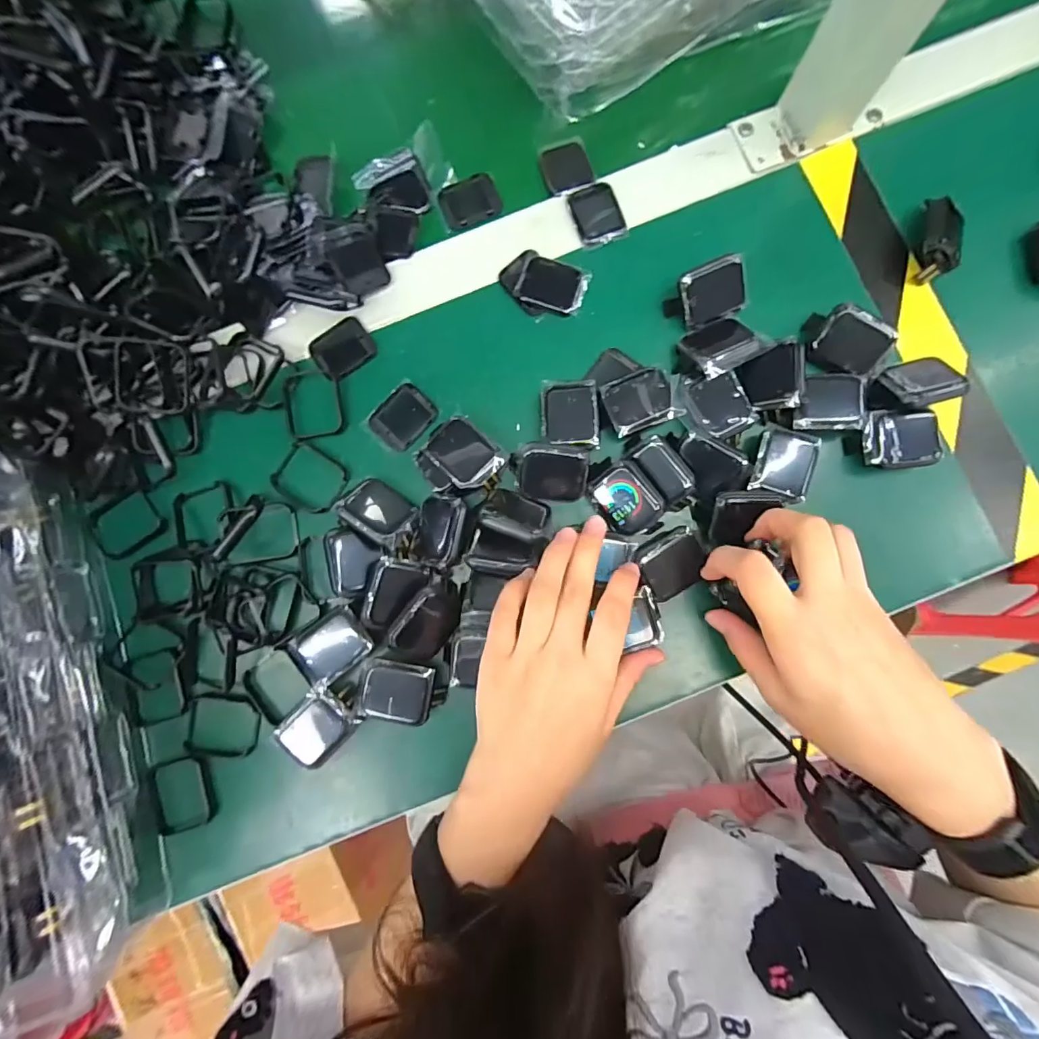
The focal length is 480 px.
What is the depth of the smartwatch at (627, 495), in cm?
29.3
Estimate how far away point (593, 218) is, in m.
0.321
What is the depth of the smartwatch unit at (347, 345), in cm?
31.9
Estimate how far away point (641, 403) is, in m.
0.296
